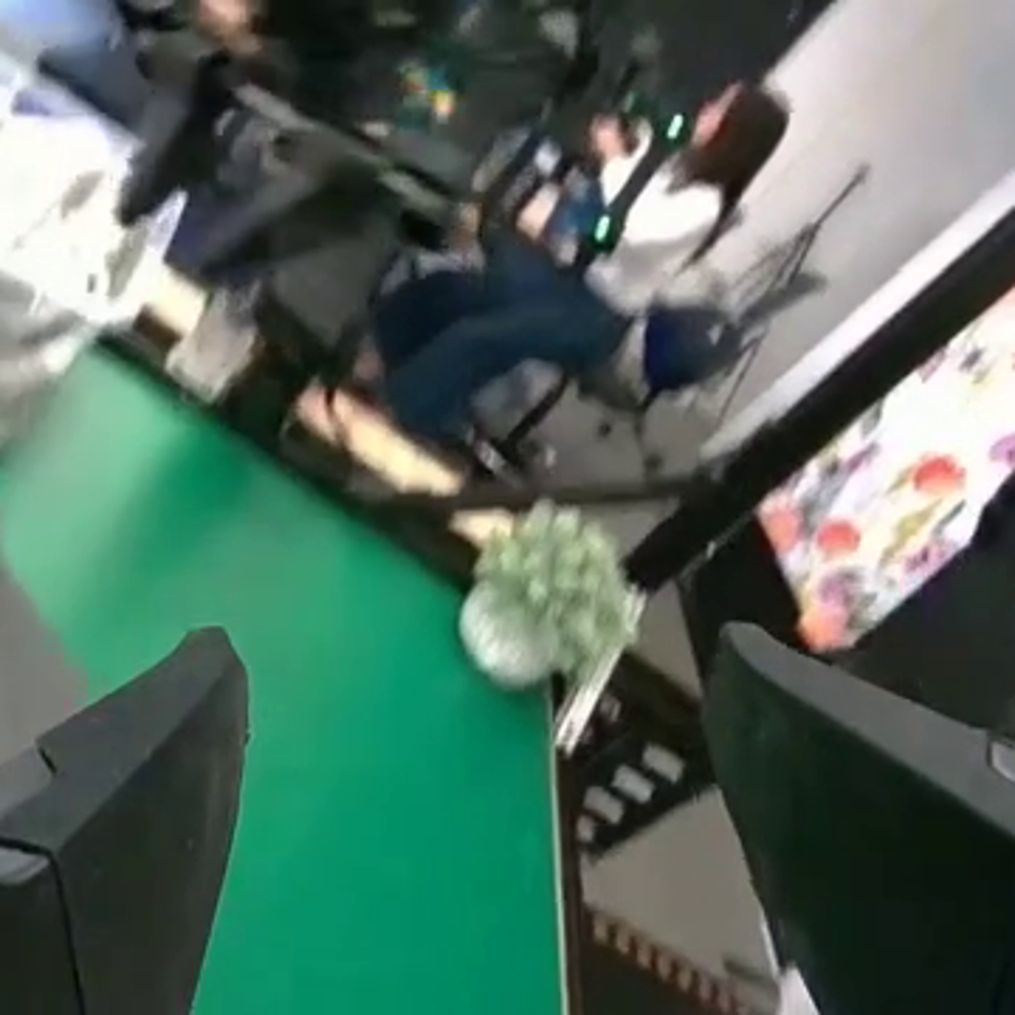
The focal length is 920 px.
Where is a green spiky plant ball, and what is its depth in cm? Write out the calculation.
Position in the image: (545, 573)
Opposite edges: (528, 623), (610, 541)
Apparent size = sqrt((610 - 528)^2 + (623 - 541)^2) = 116 px
True size ≈ 11.1 cm
Depth = focal length * true size / apparent size = 920 * 11.1 / 116 = 88.0 cm
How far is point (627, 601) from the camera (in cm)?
89.8
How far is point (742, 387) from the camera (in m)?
4.40
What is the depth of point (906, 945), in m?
0.07
